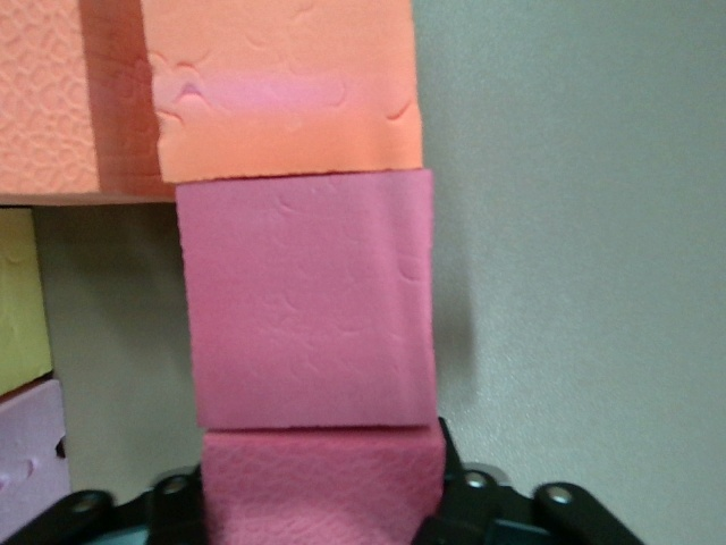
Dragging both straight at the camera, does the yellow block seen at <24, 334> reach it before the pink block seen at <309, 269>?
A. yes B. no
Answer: B. no
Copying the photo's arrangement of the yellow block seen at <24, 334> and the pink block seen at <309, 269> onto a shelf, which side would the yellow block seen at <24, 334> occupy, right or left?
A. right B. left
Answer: B. left
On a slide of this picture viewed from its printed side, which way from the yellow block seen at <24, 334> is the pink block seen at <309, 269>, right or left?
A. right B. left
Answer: A. right
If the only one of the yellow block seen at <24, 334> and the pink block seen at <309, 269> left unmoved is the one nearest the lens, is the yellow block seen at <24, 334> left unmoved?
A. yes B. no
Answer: B. no
